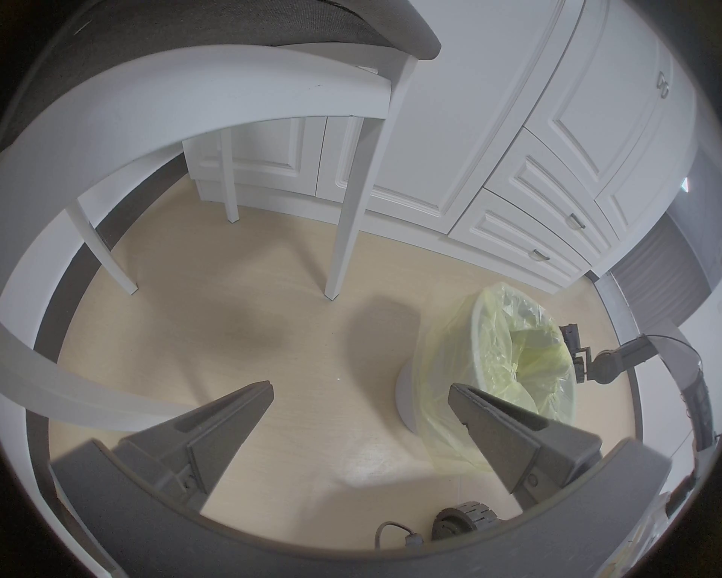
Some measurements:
I need the actual distance from pixel 520,252 to pixel 320,283, not the on-screen one.
About 68.6 cm

Ranking pixel 370,115 and pixel 520,252 by distance from the camera, which comes out farther?
Pixel 520,252

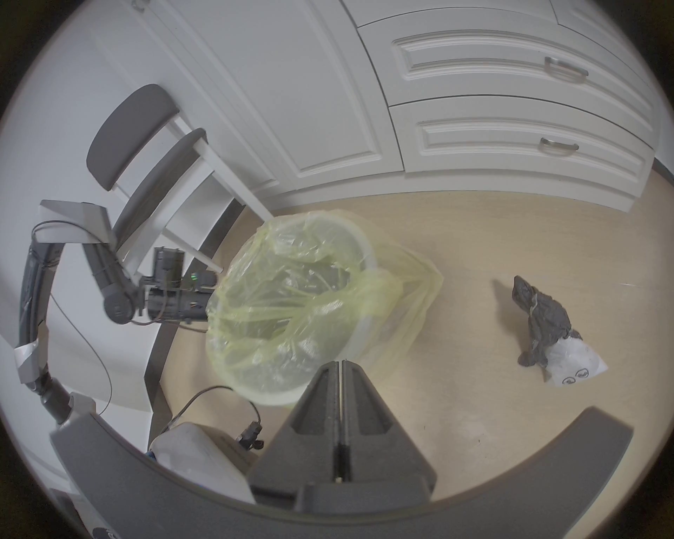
I need the actual distance from pixel 482,292 to pixel 265,284, not the on-screen one.
About 39.1 cm

Ranking pixel 326,166 and pixel 482,292 by distance from the camera, which comes out farther?
Pixel 326,166

